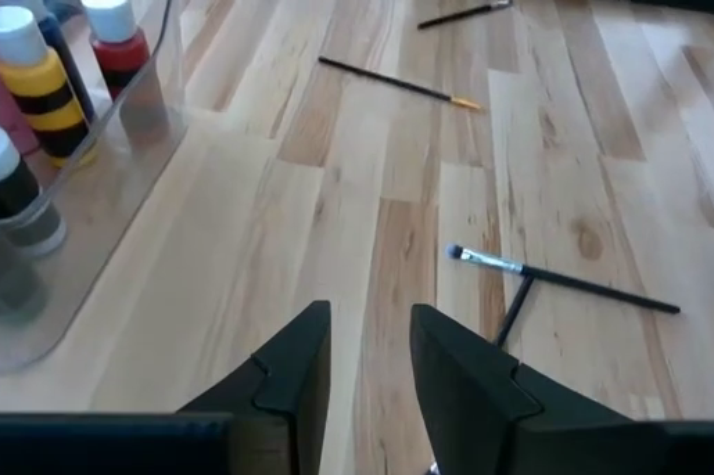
Q: If the camera focused exactly on the small yellow bottle @ (28,61), would the thin dark paintbrush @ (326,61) be blurred because it lies in front of the focus or behind the focus?
Options: behind the focus | in front of the focus
A: behind the focus
Q: With the camera looking straight north, which compass direction, west or east, leads from the small yellow bottle @ (28,61) toward the thin dark paintbrush?
Options: west | east
A: east
Q: For a person standing opposite the camera and facing it, which side of the thin dark paintbrush is the small yellow bottle @ (28,61) on from their point of view, left or right?
Options: left | right
A: right
